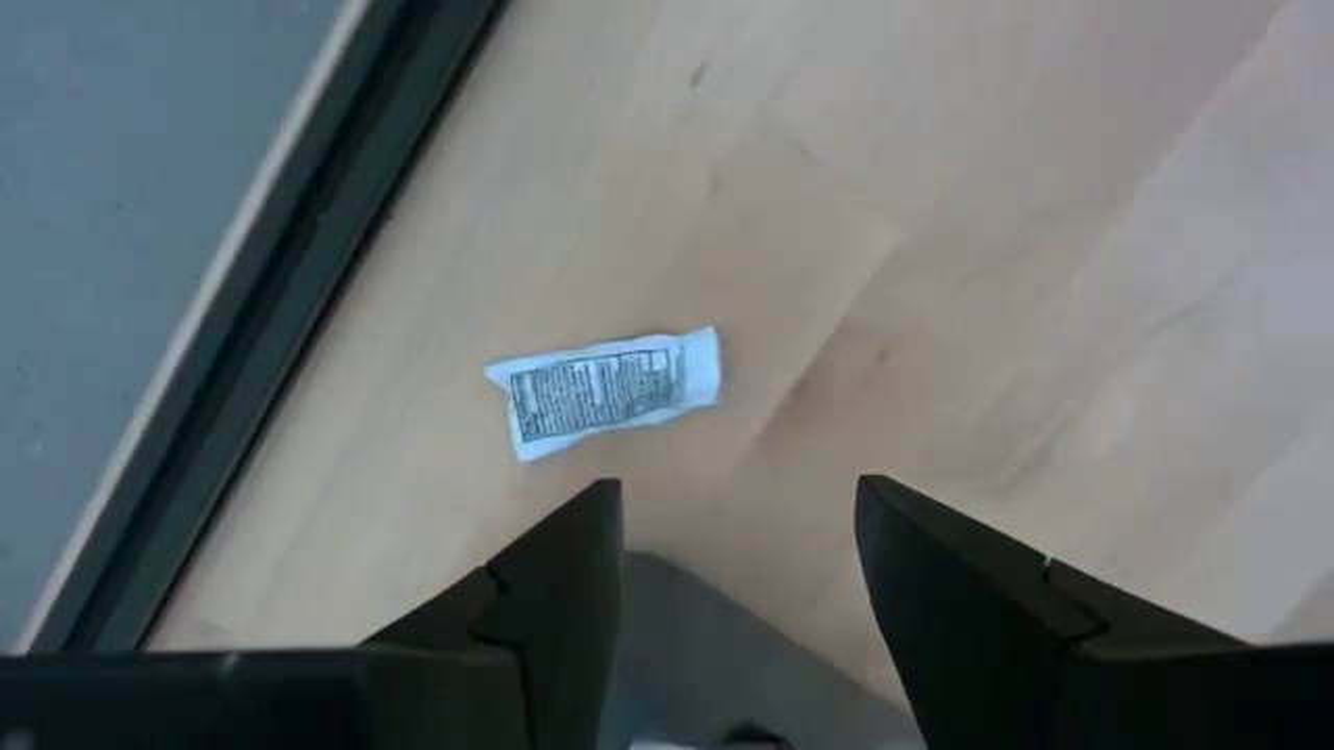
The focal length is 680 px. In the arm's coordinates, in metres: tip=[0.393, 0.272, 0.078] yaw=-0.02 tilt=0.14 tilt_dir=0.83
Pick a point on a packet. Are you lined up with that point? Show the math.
Packet: at (607, 390)
Spot straight below the gripper: (688, 388)
Error right in the image ≈ -0.021 m
Error up in the image ≈ 0.000 m
Image right, in the arm's axes = (cos(yaw), sin(yaw)) = (cos(-0.02), sin(-0.02)) = (1.000, -0.020)
Image up, in the arm's axes = (-sin(yaw), cos(yaw)) = (0.020, 1.000)
Move = error right × image right + error up × image up = -0.021 × (1.000, -0.020) + 0.000 × (0.020, 1.000) = (-0.021, 0.000) m
Goal = tip + move = (0.393, 0.272) + (-0.021, 0.000) = (0.372, 0.272) m
Distance to move = √((-0.021)² + 0.000²) = 0.021 m
Lined up (within 0.02 m)? 0.021 ≥ 0.02, so no
